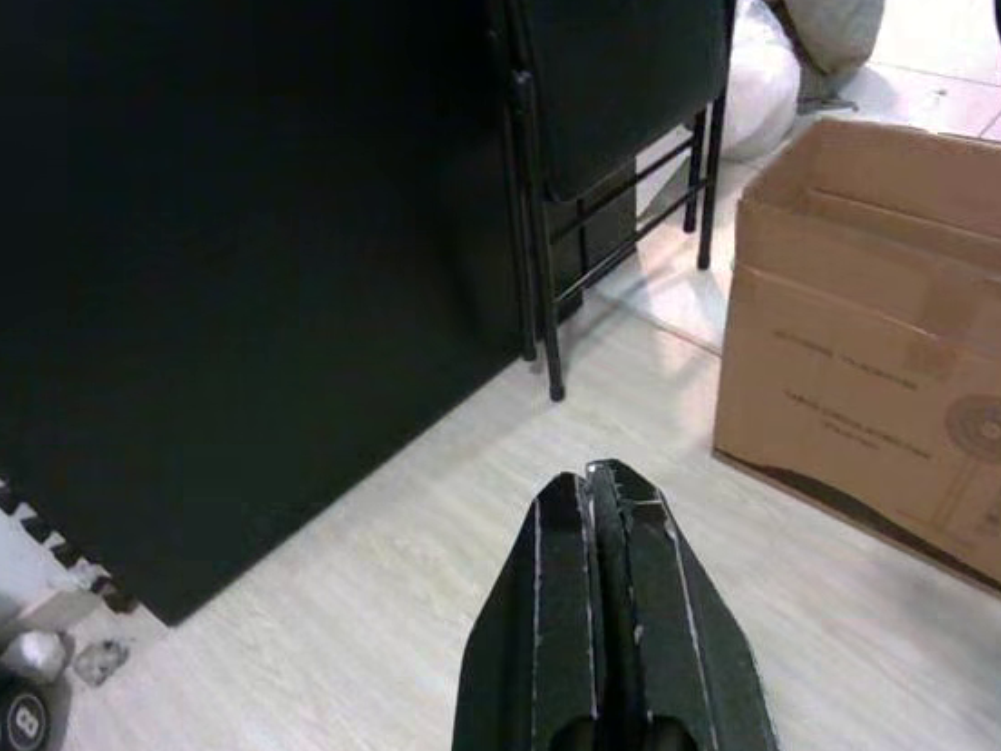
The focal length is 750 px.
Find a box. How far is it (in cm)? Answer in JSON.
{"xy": [911, 396], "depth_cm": 74.3}
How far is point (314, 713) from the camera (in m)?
0.876
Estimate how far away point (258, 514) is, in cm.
94.1
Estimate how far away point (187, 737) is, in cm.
88.1
